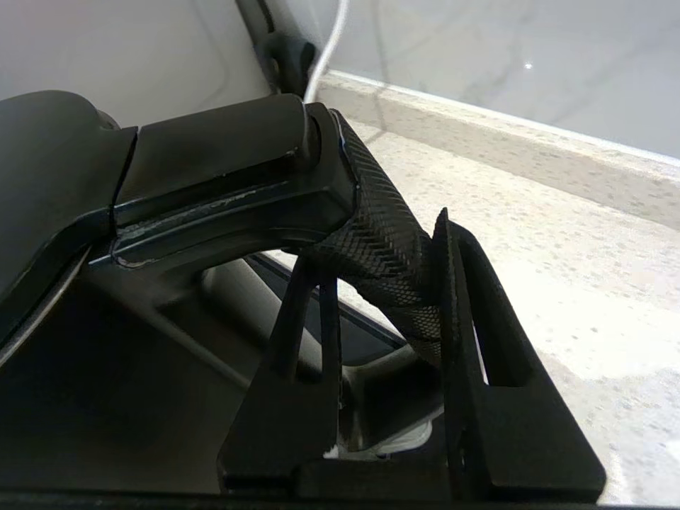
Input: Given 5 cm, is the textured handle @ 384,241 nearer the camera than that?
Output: no
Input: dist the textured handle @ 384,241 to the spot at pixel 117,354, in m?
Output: 0.059 m
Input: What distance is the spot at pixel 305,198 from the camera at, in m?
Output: 0.086 m
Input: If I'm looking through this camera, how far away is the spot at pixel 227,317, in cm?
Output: 11.0 cm
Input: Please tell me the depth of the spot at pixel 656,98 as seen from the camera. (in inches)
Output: 11.2 in
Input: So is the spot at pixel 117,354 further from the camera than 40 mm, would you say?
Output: yes
